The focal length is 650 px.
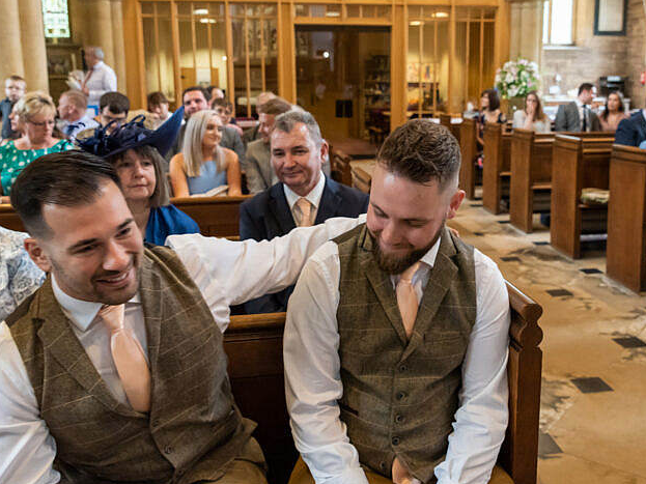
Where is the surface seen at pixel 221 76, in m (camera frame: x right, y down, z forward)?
(-1.69, -2.80, 10.92)

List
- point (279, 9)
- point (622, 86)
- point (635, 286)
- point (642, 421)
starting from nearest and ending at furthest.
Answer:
point (642, 421) < point (635, 286) < point (279, 9) < point (622, 86)

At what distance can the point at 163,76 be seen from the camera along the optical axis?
10.9 meters

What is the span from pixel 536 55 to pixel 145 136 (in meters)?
10.2

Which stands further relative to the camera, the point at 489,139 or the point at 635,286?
the point at 489,139

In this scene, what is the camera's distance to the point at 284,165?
2370mm

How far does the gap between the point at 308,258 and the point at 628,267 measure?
11.4 ft

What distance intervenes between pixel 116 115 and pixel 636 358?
386 cm

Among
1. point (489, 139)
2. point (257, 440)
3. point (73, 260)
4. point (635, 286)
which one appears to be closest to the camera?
point (73, 260)

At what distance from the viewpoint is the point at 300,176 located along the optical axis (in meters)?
2.39

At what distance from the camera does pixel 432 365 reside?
59.1 inches

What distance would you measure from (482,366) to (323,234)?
554 millimetres

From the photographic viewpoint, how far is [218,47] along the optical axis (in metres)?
10.8

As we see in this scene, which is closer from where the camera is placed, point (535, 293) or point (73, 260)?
point (73, 260)

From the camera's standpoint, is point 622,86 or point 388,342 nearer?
point 388,342

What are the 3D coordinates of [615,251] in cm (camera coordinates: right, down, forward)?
(212, 7, 451)

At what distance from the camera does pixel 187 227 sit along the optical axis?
2.56m

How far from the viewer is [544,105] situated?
12.3 meters

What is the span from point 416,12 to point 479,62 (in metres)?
1.47

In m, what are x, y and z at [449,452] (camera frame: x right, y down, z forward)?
(0.29, 0.48, 1.49)

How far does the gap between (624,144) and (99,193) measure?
4766 mm

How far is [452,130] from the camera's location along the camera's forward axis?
886cm

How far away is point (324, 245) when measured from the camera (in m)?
1.60
